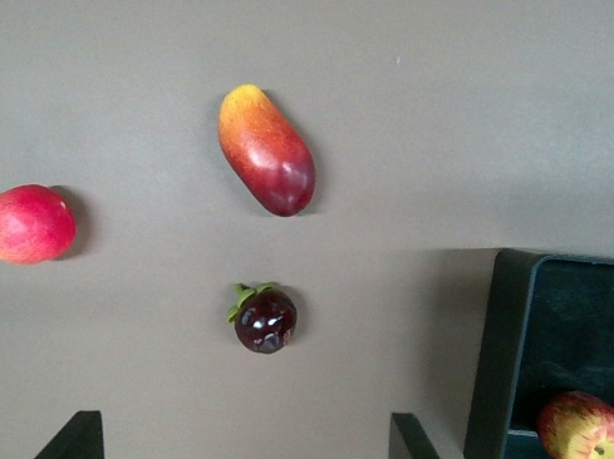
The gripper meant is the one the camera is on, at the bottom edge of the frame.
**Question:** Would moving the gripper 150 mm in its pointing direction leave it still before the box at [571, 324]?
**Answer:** yes

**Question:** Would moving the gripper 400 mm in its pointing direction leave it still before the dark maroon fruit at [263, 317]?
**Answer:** no

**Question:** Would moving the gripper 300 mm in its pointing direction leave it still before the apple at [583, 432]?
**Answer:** no

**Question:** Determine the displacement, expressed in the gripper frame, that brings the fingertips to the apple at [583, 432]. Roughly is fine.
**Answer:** right 0.27 m, down 0.11 m, forward 0.24 m

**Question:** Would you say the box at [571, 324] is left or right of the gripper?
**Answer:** right

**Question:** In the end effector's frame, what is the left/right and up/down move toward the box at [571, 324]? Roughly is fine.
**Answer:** right 0.29 m, down 0.03 m

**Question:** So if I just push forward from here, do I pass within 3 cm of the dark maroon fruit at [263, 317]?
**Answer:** yes

